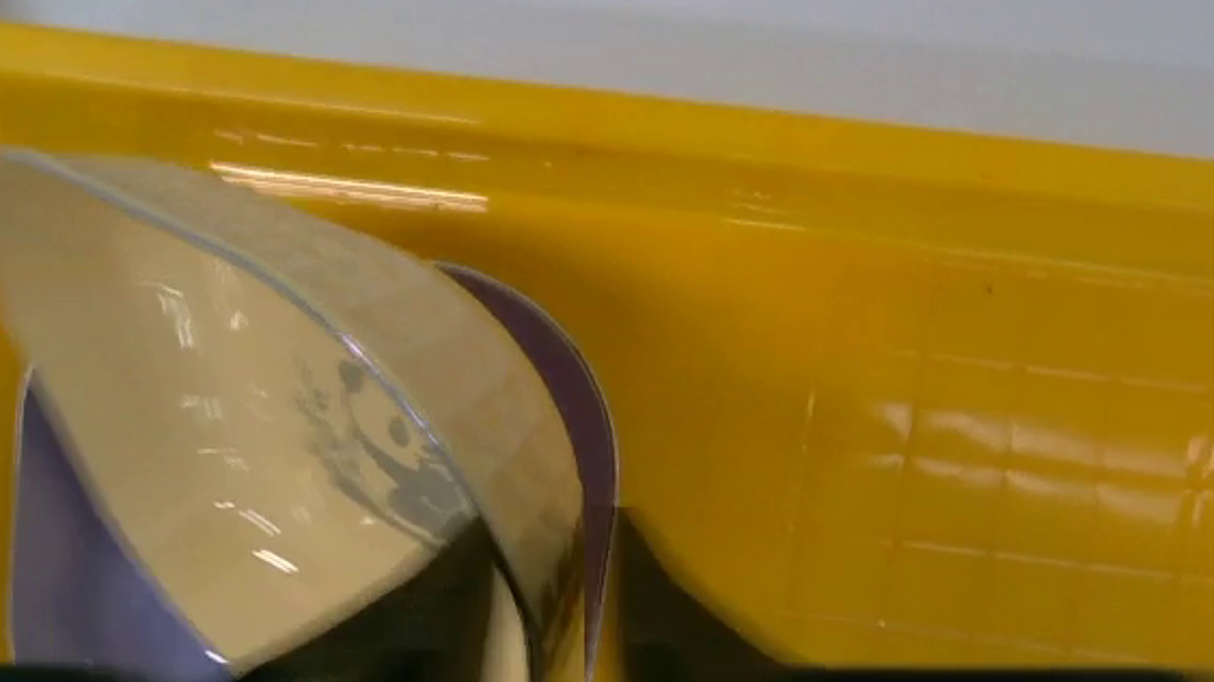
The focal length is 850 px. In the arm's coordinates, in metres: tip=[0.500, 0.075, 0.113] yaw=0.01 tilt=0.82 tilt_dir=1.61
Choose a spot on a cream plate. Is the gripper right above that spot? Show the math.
Cream plate: pixel (244, 400)
Where the gripper would land: (553, 523)
Offset right in the image ≈ -0.064 m
Offset up in the image ≈ 0.021 m
Image right, in the arm's axes = (cos(yaw), sin(yaw)) = (cos(0.01), sin(0.01)) = (1.000, 0.010)
Image up, in the arm's axes = (-sin(yaw), cos(yaw)) = (-0.010, 1.000)
Move = offset right · image right + offset up · image up = -0.064 · (1.000, 0.010) + 0.021 · (-0.010, 1.000) = (-0.064, 0.020) m
Goal = tip + move = (0.500, 0.075) + (-0.064, 0.020) = (0.436, 0.095) m
Distance to move = √((-0.064)² + 0.020²) = 0.067 m
Lined up (within 0.02 m)? 0.067 ≥ 0.02, so no
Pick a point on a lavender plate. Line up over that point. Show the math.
Lavender plate: pixel (61, 573)
Where the gripper would land: (553, 523)
Offset right in the image ≈ -0.125 m
Offset up in the image ≈ -0.022 m
Image right, in the arm's axes = (cos(yaw), sin(yaw)) = (cos(0.01), sin(0.01)) = (1.000, 0.010)
Image up, in the arm's axes = (-sin(yaw), cos(yaw)) = (-0.010, 1.000)
Move = offset right · image right + offset up · image up = -0.125 · (1.000, 0.010) + (-0.022) · (-0.010, 1.000) = (-0.125, -0.023) m
Goal = tip + move = (0.500, 0.075) + (-0.125, -0.023) = (0.375, 0.052) m
Distance to move = √((-0.125)² + (-0.023)²) = 0.127 m
Lined up before moving (within 0.02 m)? 0.127 ≥ 0.02, so no
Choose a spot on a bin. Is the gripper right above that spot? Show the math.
Bin: pixel (956, 443)
Where the gripper would land: (553, 523)
Offset right in the image ≈ 0.104 m
Offset up in the image ≈ 0.007 m
Image right, in the arm's axes = (cos(yaw), sin(yaw)) = (cos(0.01), sin(0.01)) = (1.000, 0.010)
Image up, in the arm's axes = (-sin(yaw), cos(yaw)) = (-0.010, 1.000)
Move = offset right · image right + offset up · image up = 0.104 · (1.000, 0.010) + 0.007 · (-0.010, 1.000) = (0.104, 0.008) m
Goal = tip + move = (0.500, 0.075) + (0.104, 0.008) = (0.604, 0.083) m
Distance to move = √(0.104² + 0.008²) = 0.104 m
Lined up (within 0.02 m)? 0.104 ≥ 0.02, so no
